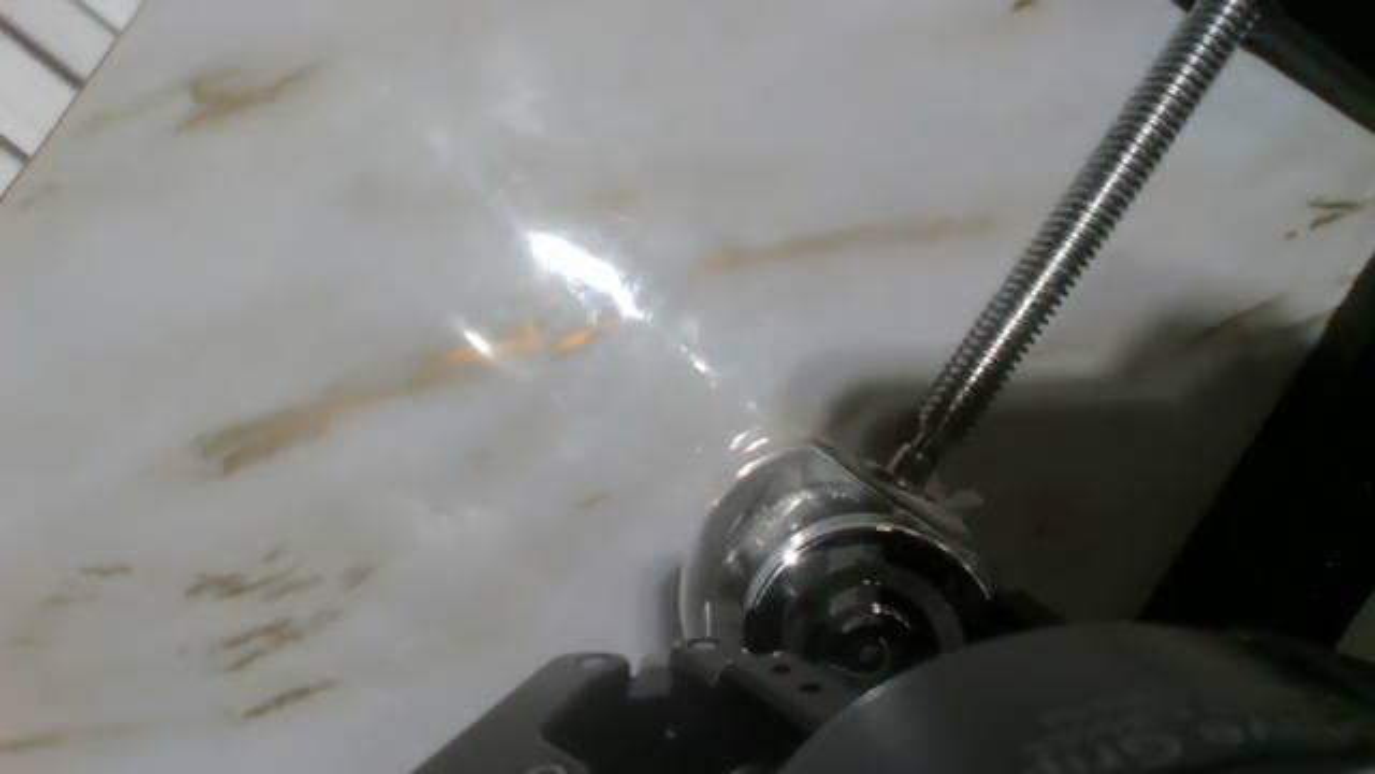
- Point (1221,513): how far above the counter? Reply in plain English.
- It's 0 millimetres up.
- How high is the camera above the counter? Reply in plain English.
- The camera is at 278 millimetres.
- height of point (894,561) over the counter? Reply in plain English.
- It's 81 millimetres up.
